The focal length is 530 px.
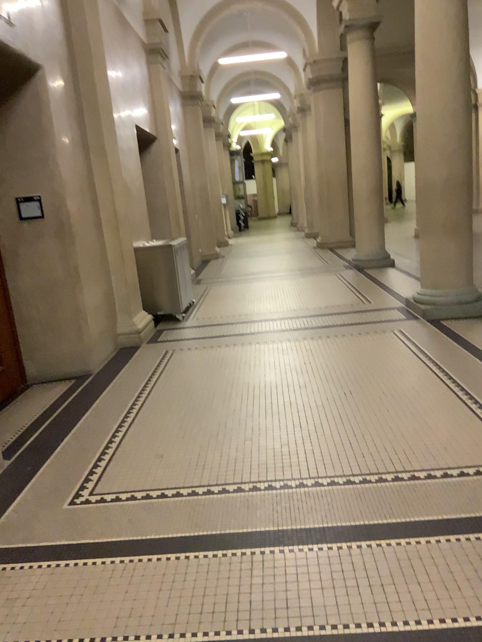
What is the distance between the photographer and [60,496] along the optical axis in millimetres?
2754

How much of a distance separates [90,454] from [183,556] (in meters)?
1.21

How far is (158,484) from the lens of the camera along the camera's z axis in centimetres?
278

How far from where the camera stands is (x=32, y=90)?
177 inches

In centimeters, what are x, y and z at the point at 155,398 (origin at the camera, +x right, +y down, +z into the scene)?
(-63, 64, 400)

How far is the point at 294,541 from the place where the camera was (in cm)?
222

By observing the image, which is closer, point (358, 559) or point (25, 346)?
point (358, 559)

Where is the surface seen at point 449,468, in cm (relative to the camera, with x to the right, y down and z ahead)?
(103, 76, 262)

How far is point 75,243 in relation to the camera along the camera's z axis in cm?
494

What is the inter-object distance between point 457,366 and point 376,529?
2.09 metres

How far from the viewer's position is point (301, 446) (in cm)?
301

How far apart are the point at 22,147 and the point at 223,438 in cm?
311

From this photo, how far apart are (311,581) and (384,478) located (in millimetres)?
772

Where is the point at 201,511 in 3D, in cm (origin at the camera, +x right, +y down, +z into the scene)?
(-18, 93, 250)

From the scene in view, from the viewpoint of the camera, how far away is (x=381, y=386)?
3.77 m

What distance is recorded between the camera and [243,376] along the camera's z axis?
4.26m

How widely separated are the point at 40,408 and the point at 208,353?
1.56m

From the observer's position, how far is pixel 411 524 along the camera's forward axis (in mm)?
2242

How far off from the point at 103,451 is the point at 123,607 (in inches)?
52.4
